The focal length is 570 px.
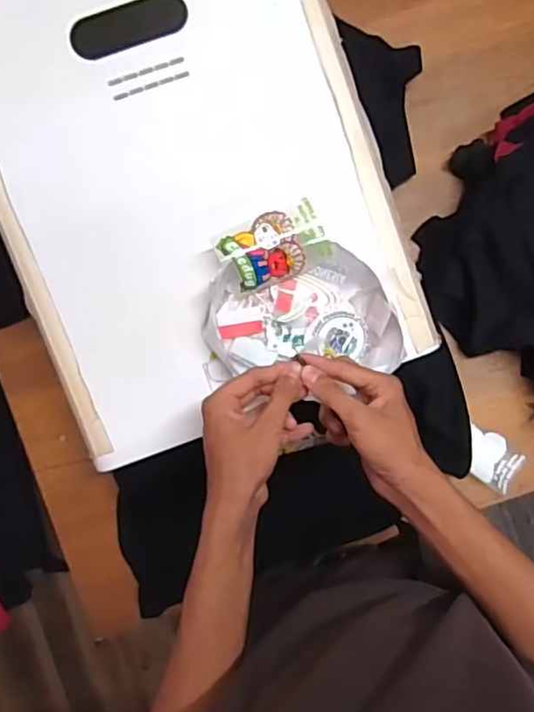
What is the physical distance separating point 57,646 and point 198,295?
1320 millimetres

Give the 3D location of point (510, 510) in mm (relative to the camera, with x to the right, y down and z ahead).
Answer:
(703, 446, 1569)

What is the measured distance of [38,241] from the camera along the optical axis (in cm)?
63.7

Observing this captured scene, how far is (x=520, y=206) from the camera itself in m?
0.70

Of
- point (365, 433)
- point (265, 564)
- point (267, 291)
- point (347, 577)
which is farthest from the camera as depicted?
point (265, 564)

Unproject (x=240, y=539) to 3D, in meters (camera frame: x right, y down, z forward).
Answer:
(-0.021, 0.149, 0.454)

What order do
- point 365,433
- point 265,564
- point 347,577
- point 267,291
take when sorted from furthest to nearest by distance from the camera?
point 265,564
point 267,291
point 347,577
point 365,433

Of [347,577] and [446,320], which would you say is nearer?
[347,577]

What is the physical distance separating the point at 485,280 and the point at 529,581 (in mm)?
402

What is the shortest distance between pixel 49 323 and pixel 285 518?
0.37m

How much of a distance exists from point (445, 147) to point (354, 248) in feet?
0.95

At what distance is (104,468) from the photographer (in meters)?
0.63

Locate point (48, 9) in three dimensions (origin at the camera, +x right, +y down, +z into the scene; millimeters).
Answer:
(-220, -350, 645)

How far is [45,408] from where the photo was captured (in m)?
0.79

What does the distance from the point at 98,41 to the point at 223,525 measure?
0.52 meters

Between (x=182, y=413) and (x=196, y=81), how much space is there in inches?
13.78

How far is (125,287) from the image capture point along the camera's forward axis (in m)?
0.64

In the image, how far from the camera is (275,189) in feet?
2.06

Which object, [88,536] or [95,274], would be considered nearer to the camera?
[95,274]

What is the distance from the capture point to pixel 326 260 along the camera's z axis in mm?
604

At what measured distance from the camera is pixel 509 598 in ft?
1.36

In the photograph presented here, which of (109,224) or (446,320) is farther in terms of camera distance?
(446,320)

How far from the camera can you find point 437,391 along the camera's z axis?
72.9 cm
